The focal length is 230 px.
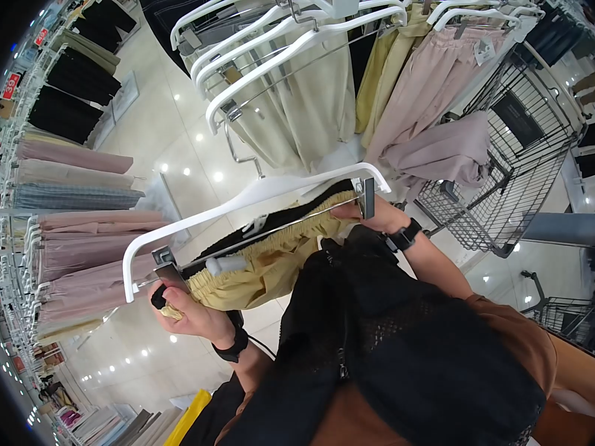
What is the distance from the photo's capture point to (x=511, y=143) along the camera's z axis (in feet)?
2.246

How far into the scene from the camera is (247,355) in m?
0.303

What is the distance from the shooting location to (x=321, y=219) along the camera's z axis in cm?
32.4

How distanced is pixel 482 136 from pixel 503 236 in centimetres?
38.8

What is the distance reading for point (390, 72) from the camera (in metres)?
0.478

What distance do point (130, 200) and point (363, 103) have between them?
145.0cm

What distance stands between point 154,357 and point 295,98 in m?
2.902

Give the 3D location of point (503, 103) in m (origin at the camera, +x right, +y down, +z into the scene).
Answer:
(0.894, -0.542, 0.589)

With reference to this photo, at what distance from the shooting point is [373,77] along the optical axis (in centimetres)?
64.1

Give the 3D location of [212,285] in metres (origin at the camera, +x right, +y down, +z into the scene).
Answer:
(-0.097, 0.070, 0.239)

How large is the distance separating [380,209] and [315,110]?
0.530m

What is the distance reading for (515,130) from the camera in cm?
61.1

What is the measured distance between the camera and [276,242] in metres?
0.291

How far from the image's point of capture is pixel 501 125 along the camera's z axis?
678mm

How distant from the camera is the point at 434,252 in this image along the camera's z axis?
0.332 m

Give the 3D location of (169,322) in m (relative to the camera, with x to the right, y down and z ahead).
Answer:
(-0.145, 0.109, 0.208)
